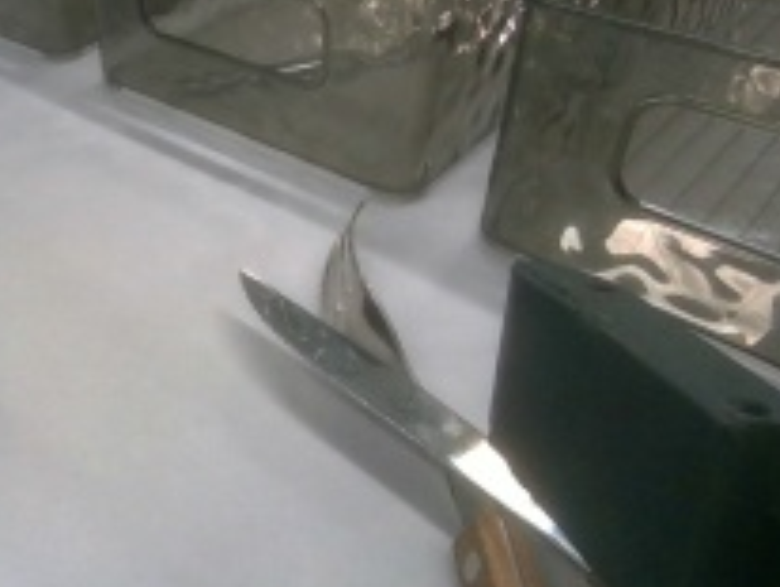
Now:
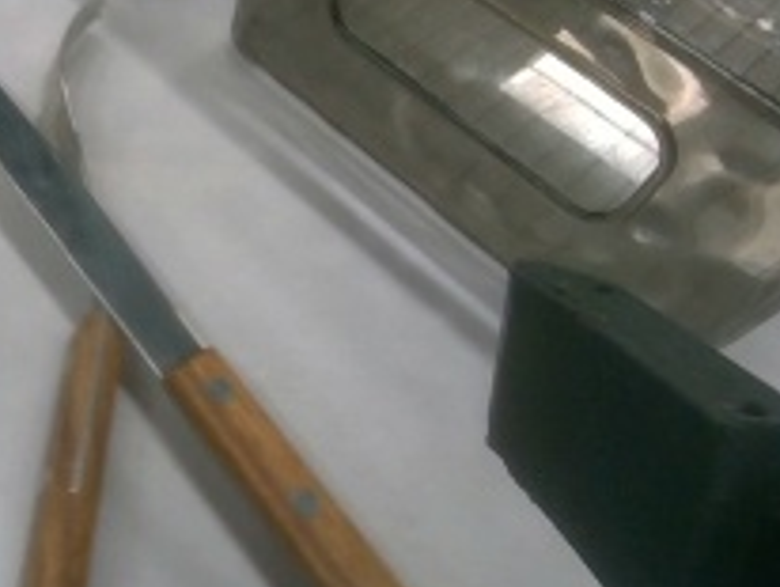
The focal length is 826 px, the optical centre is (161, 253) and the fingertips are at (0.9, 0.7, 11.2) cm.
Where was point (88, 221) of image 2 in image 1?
[424, 406]
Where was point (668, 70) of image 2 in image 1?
out of view
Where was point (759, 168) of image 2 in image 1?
out of view
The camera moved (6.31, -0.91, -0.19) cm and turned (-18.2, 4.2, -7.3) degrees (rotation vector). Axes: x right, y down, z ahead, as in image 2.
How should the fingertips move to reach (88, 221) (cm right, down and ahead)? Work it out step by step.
Match in image 1: (424, 406)
Lens distortion: small
With the camera's turn undone = (424, 406) rotated by (18.2, -4.2, 7.3) degrees = (351, 169)
Parallax in x = 351 − 88 = 263 px
Pixels from centre = 351 − 161 = 190 px
Depth = (focal length × move right − pixels from centre × move ahead) / parallax = (826 × 6.31 − 190 × (-0.19)) / 263 = (5212.06 − (-36.1)) / 263 = 5248.16 / 263 = 20.0 cm
Right of the camera = (x − centre x) × depth / focal length = (88 − 161) × 20.0 / 826 = -1.8 cm
Down from the camera = (y − centre y) × depth / focal length = (221 − 253) × 20.0 / 826 = -0.8 cm
From the fingertips = (right, down, depth) − fingertips = (-1.8, -0.8, 20.0) − (0.9, 0.7, 11.2) = (-2.7, -1.5, 8.8) cm
Between the fingers? no
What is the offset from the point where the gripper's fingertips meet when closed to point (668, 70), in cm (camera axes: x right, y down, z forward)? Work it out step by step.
Match in image 1: out of view, so can't triangulate
Depth ≈ 14.9 cm
Right of the camera = (x − centre x) × depth / focal length = (668 − 161) × 14.9 / 826 = 9.1 cm
Down from the camera = (y − centre y) × depth / focal length = (70 − 253) × 14.9 / 826 = -3.3 cm
From the fingertips = (right, down, depth) − fingertips = (9.1, -3.3, 14.9) − (0.9, 0.7, 11.2) = (8.2, -4.0, 3.7) cm
Between the fingers? no
